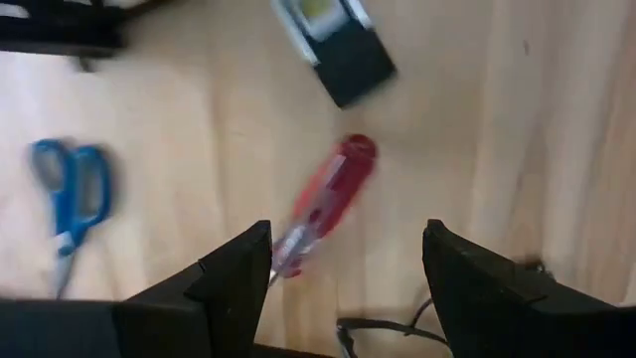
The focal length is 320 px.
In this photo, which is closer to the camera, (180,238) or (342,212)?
(342,212)

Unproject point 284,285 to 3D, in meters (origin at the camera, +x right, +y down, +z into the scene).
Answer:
(-0.027, 0.081, 0.249)

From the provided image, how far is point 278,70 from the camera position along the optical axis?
0.203 m

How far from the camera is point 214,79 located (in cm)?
21.5

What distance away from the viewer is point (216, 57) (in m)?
0.210

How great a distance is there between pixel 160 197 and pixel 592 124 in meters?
0.288

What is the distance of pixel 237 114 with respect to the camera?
21.8 cm

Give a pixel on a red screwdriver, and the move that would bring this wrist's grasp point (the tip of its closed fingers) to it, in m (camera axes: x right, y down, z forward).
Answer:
(328, 203), offset (-0.005, -0.005, 0.092)

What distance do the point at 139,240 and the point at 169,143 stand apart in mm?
95

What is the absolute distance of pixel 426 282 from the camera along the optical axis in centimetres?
22.0

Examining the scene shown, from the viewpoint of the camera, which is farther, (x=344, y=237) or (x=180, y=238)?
(x=180, y=238)

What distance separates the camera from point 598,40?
0.524 feet

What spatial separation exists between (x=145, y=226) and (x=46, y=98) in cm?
12.7

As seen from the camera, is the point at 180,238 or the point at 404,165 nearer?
the point at 404,165

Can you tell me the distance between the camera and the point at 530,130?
7.02 inches

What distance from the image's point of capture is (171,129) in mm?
234

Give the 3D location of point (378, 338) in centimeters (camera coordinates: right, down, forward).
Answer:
(4.4, 11.9, 24.2)

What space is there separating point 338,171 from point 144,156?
0.155 metres
